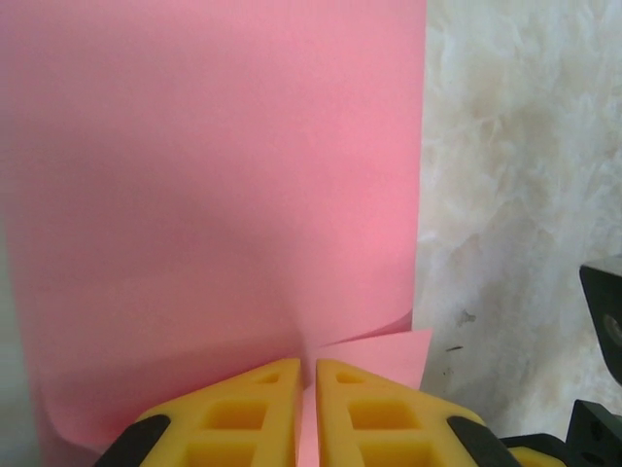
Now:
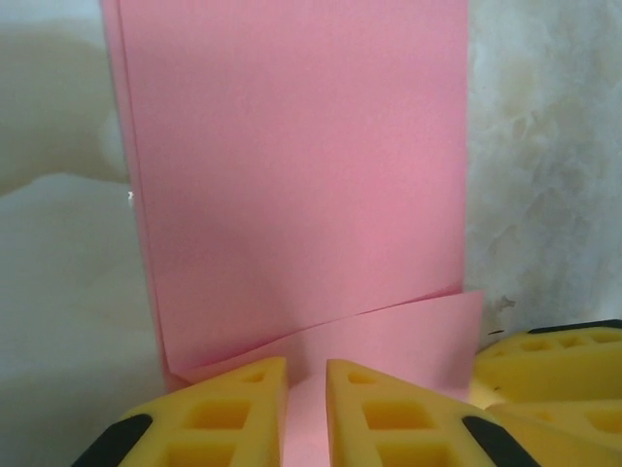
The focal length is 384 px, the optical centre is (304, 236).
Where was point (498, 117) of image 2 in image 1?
[464, 116]
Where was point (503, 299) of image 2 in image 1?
[464, 313]
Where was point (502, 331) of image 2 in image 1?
[461, 347]
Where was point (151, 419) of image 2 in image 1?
on the gripper
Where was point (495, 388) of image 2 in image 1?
hidden
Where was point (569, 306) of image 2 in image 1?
[528, 321]
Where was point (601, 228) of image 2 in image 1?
[562, 241]
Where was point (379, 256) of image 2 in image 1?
[326, 262]
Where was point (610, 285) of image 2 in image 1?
[569, 300]
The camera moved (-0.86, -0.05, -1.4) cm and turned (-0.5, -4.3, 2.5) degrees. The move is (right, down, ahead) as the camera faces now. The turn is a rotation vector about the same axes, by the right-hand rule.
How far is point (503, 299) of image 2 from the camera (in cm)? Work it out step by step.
Same point in image 1: (464, 313)
Lens distortion: small
Without the rotation = (464, 313) rotated by (0.5, 4.3, -2.5) degrees = (502, 304)
Shift in y = 304 - 299 = 5 px, too small to triangulate
Depth by eye ≈ 15.0 cm
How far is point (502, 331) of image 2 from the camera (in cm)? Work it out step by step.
Same point in image 1: (461, 347)
Lens distortion: small
Without the rotation = (461, 347) rotated by (0.5, 4.3, -2.5) degrees = (500, 339)
Shift in y = 339 - 331 = 8 px, too small to triangulate
Depth by eye ≈ 15.3 cm
